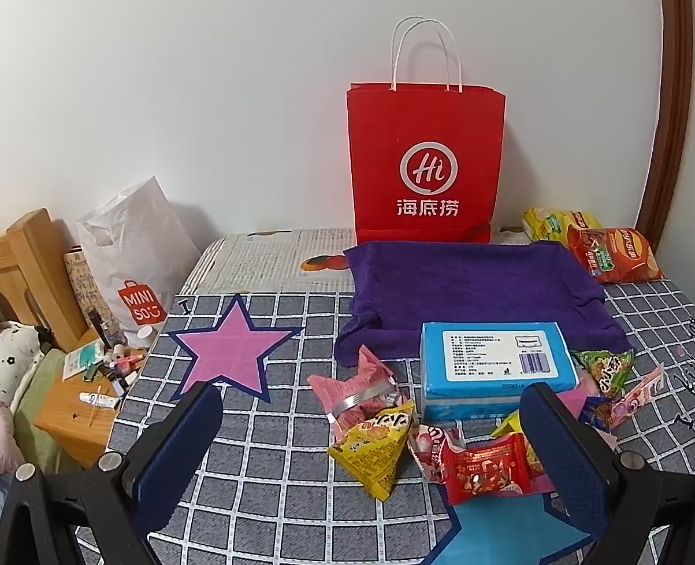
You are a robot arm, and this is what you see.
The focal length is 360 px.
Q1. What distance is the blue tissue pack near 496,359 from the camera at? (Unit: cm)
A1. 31.7 cm.

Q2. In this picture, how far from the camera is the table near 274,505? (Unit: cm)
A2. 26.6 cm.

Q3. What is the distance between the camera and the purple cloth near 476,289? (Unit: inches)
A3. 19.5 in.

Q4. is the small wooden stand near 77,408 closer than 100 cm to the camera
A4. Yes.

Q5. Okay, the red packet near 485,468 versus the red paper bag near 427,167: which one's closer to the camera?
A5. The red packet.

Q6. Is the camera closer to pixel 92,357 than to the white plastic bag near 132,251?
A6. No.

